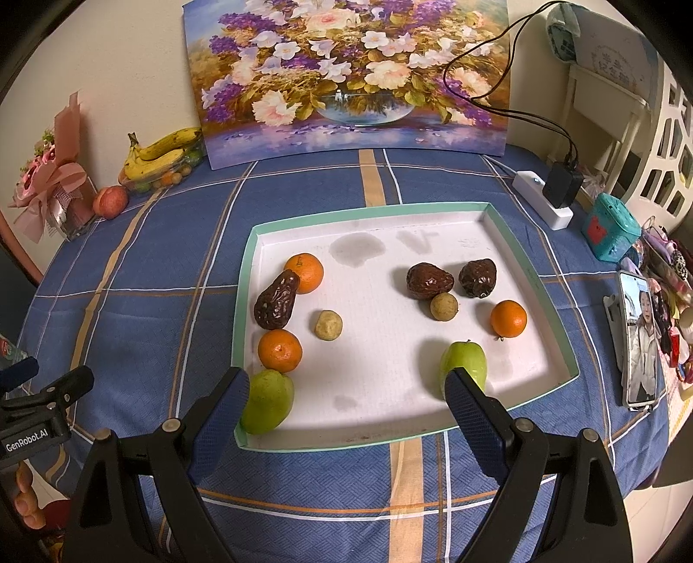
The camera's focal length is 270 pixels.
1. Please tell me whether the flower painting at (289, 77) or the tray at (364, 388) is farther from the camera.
The flower painting.
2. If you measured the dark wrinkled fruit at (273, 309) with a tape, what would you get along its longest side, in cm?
5.3 cm.
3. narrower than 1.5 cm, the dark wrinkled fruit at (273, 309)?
No.
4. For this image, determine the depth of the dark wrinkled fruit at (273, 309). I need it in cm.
21.3 cm.
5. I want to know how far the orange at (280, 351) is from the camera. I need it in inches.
7.7 in.
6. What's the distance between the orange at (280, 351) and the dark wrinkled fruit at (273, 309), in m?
0.037 m.
